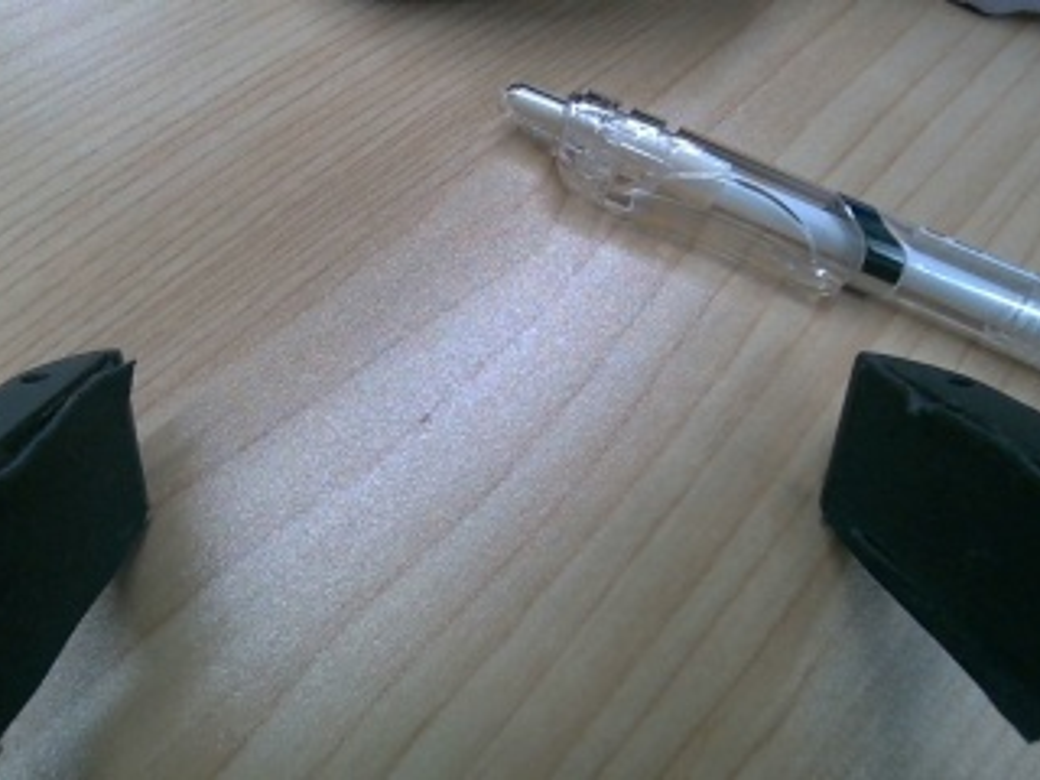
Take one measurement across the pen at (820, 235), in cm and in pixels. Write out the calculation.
Physical span ≈ 1.4 cm
Opposite edges: (801, 284), (838, 194)
Span in the image = √((838 - 801)² + (284 - 194)²) = 97 px
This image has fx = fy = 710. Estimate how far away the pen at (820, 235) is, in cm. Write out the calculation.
Distance from the camera = focal length · physical span / span in the image = 710 · 1.4 / 97 = 10.2 cm
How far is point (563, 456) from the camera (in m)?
0.098
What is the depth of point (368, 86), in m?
0.126
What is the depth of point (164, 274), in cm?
10.9
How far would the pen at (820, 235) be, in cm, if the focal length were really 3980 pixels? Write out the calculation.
Distance from the camera = focal length · physical span / span in the image = 3980 · 1.4 / 97 = 57.4 cm
